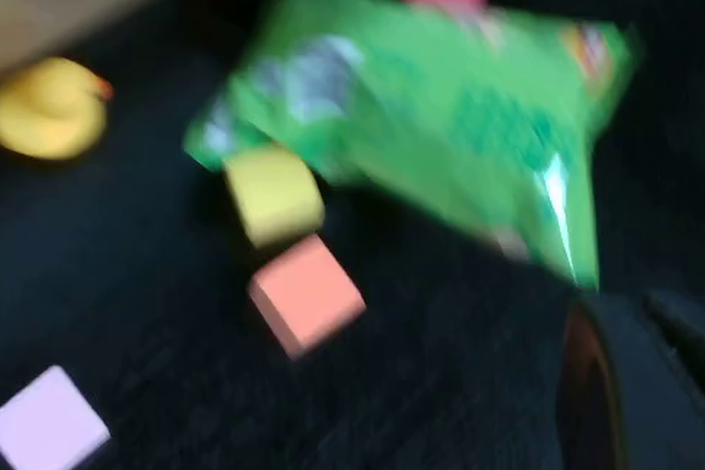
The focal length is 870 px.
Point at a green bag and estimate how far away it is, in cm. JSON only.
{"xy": [453, 116], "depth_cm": 36.7}
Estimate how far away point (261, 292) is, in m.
0.400
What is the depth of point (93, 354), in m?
0.400
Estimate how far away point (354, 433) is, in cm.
39.9
